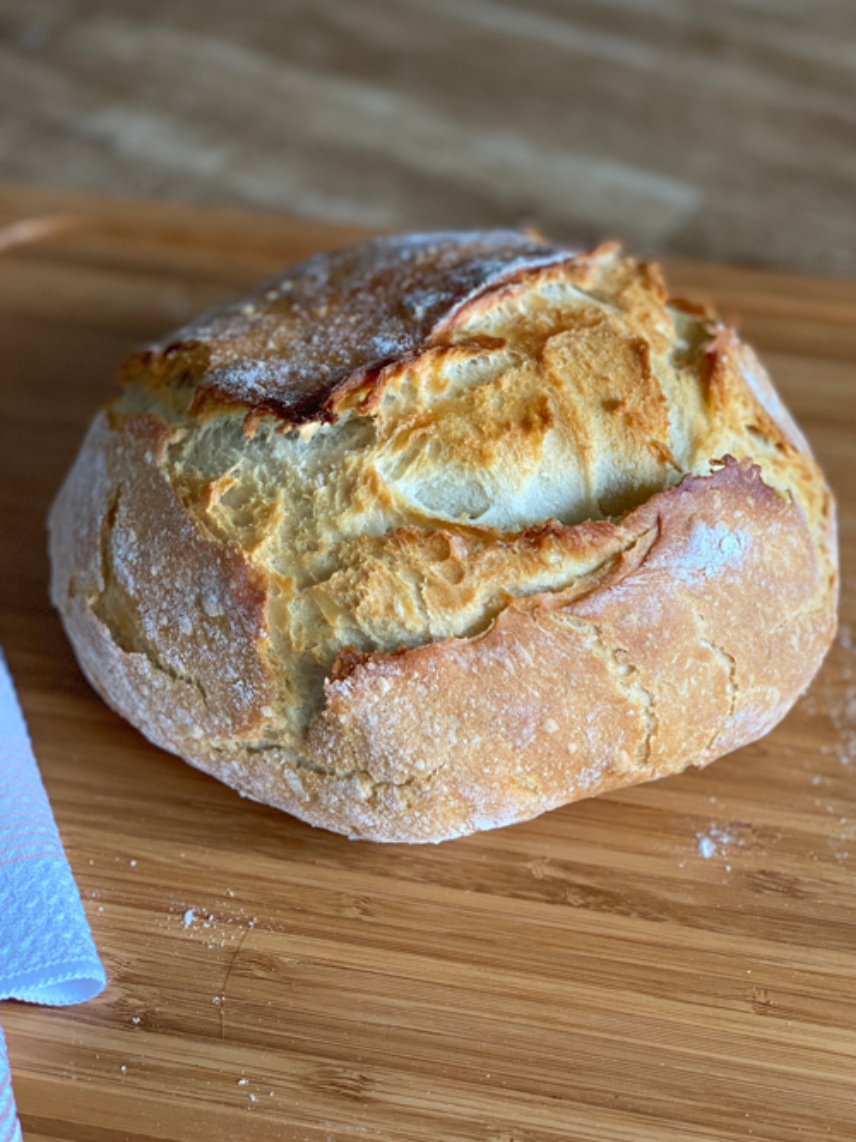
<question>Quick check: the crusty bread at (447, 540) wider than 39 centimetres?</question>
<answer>nope</answer>
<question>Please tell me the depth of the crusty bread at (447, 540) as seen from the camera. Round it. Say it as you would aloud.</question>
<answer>fifty centimetres</answer>
